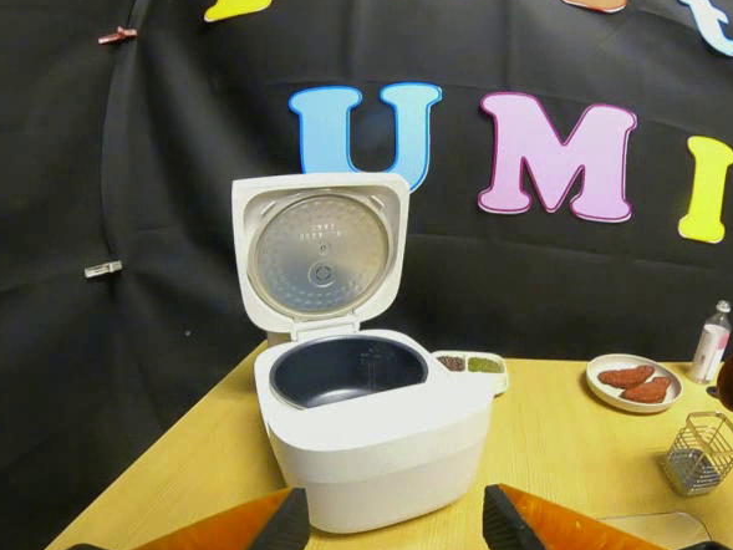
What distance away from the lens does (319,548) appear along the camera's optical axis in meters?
0.342

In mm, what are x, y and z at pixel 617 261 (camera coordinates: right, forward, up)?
(559, 764, 46)

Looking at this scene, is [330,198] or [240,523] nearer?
[240,523]

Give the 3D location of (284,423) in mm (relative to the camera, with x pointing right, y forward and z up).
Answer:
(-78, 340, -155)

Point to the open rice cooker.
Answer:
(364, 422)

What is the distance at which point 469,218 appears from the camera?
2.590 ft

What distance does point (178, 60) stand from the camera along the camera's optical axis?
29.71 inches

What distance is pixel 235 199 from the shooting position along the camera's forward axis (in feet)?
1.535

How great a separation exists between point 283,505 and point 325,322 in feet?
1.536

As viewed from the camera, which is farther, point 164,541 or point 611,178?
point 611,178

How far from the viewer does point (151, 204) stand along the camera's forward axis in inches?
33.36

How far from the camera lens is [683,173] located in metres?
0.689

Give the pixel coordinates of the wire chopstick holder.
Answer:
(702, 453)

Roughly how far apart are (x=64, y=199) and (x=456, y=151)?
2.893 feet

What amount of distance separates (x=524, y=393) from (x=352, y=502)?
1.480ft

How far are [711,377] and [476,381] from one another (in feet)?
2.215

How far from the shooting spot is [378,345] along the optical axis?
57.6 cm

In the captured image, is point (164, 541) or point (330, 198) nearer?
point (164, 541)

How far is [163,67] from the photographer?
0.757 meters
